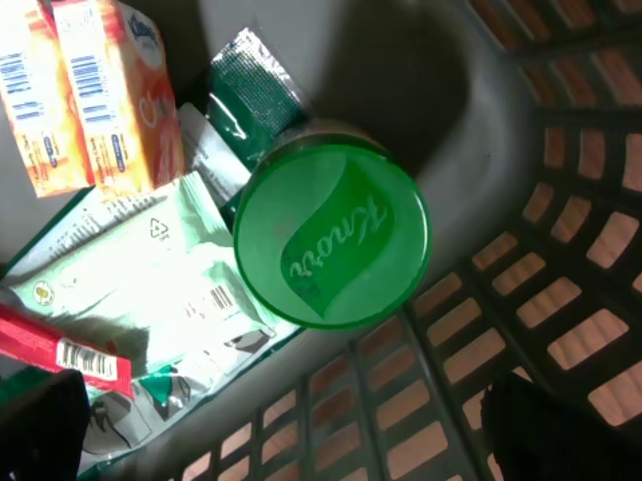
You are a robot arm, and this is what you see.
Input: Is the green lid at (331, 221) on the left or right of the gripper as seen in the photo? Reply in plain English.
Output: With the gripper as reference, the green lid at (331, 221) sits to the right.
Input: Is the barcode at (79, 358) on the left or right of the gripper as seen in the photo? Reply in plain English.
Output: With the gripper as reference, the barcode at (79, 358) sits to the left.
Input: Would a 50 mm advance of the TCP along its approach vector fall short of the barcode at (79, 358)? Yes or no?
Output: yes
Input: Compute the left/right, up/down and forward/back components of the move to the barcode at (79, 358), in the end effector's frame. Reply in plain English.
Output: In the end effector's own frame, reaching the barcode at (79, 358) takes a move of 10.1 cm left, 7.7 cm down and 9.8 cm forward.
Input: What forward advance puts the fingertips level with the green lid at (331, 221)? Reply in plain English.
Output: The green lid at (331, 221) lies ahead of the gripper tips, along the gripper axis, by 6.0 cm.
